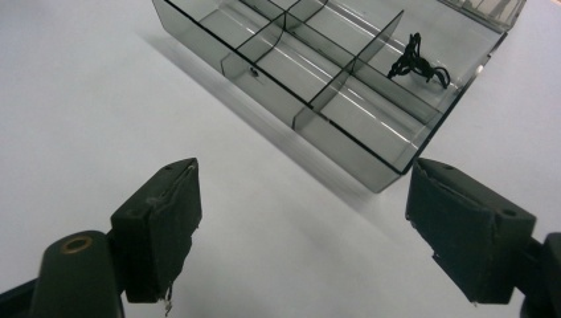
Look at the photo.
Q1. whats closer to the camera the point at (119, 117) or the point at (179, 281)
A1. That's the point at (179, 281).

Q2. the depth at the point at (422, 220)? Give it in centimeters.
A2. The depth is 8.7 cm.

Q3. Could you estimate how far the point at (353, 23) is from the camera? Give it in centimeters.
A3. It's roughly 22.3 cm from the lens.

